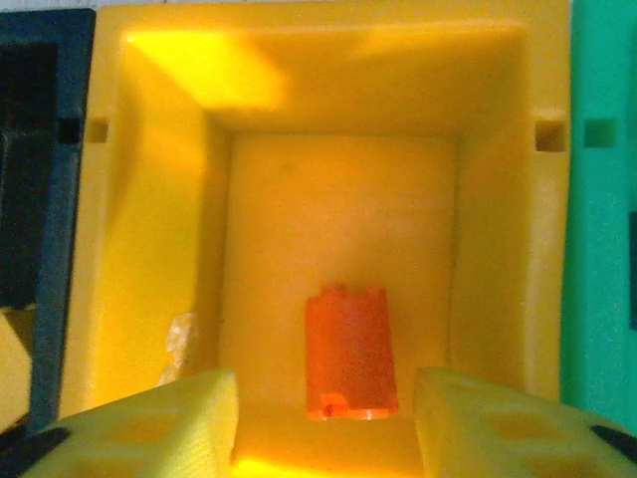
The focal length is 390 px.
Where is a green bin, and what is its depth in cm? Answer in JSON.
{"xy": [597, 249], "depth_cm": 8.3}
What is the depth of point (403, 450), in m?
0.157
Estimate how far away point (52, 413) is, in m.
0.100
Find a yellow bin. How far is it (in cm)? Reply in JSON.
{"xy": [338, 90], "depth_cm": 12.5}
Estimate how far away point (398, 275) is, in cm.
16.2
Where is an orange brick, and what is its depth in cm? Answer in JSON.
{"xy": [348, 354], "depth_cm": 14.1}
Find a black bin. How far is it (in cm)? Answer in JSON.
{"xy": [60, 259], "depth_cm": 10.2}
